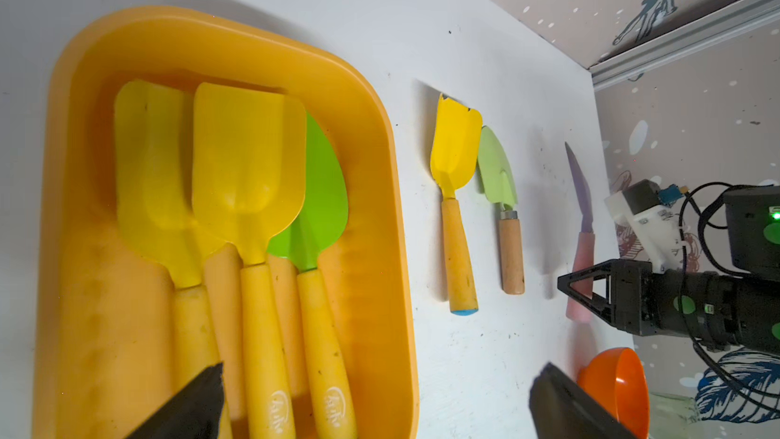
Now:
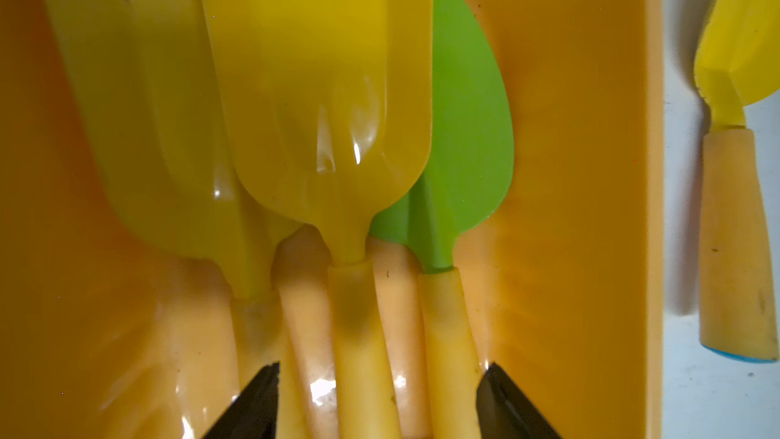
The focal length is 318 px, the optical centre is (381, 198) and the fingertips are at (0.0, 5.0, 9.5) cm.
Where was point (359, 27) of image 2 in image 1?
[268, 138]
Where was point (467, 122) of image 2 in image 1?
[322, 188]
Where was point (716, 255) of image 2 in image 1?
[450, 261]
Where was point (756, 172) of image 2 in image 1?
[461, 220]
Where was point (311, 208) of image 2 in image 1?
[232, 232]
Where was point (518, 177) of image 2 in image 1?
[350, 218]
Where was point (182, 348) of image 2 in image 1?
[119, 339]
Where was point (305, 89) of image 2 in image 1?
[235, 165]
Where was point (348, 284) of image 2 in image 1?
[254, 277]
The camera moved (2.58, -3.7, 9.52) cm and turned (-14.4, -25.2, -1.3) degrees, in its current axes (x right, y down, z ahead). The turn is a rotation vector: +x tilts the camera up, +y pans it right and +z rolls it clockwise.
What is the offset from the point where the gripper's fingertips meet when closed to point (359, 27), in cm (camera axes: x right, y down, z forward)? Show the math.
Same point in image 1: (268, 138)
Lens distortion: small
Corrected for the turn = (268, 138) rotated by (14.4, 25.2, 1.3) degrees = (412, 53)
Shift in x = 412 - 359 = 53 px
Pixels from centre = 412 - 381 = 31 px
Depth = (focal length · move right - pixels from centre · move ahead) / shift = (318 · 2.58 - 31 · 9.52) / 53 = (820.44 - 295.12) / 53 = 525.32 / 53 = 9.9 cm
Right of the camera ≈ -0.7 cm
Down from the camera ≈ -5.0 cm
From the fingertips = (right, down, depth) - fingertips = (-0.7, -5.0, 9.9) - (0.0, 5.0, 9.5) = (-0.7, -10.0, 0.4) cm
Would the fingertips close on that exact spot? no
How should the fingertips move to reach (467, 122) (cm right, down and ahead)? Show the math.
Same point in image 1: (322, 188)
Lens distortion: small, but non-square pixels can throw off triangulation
Depth by eye ≈ 11.8 cm
Right of the camera ≈ 3.2 cm
Down from the camera ≈ -2.6 cm
From the fingertips = (right, down, depth) - fingertips = (3.2, -2.6, 11.8) - (0.0, 5.0, 9.5) = (3.2, -7.6, 2.3) cm
Would the fingertips close on that exact spot? no
